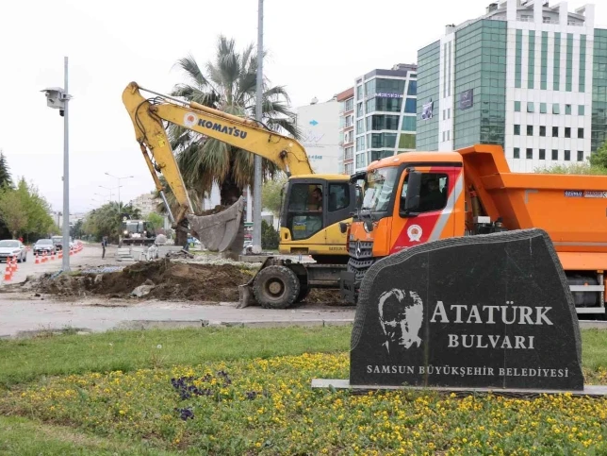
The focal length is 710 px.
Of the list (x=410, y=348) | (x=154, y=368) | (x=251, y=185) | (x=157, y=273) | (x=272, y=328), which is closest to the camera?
(x=410, y=348)

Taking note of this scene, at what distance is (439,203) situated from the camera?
45.3 ft

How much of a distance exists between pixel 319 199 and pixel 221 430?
1129cm

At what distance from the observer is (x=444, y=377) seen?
7.13 meters

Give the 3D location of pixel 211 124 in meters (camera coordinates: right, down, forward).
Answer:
(-2.59, -2.92, 20.08)

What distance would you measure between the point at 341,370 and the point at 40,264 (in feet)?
112

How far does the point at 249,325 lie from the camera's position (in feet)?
42.8

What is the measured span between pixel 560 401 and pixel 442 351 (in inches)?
46.3

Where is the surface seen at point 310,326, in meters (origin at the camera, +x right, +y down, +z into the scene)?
(0.13, 1.78, 12.98)

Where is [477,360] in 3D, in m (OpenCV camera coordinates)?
(1.73, 1.31, 7.11)

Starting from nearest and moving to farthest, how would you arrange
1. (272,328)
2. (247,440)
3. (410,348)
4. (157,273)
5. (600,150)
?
(247,440), (410,348), (272,328), (157,273), (600,150)

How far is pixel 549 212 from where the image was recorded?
1423cm

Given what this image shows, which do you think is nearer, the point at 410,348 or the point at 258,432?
the point at 258,432

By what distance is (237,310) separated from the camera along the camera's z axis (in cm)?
1661

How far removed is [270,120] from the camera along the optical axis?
1151 inches

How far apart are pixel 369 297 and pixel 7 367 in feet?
15.3

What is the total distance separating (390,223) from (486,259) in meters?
6.59

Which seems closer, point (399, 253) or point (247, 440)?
point (247, 440)

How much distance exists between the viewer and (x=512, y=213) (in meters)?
14.3

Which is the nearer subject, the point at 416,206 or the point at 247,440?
the point at 247,440

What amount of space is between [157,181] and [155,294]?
3678mm

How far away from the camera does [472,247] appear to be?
720 centimetres

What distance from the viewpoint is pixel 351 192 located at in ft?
55.5
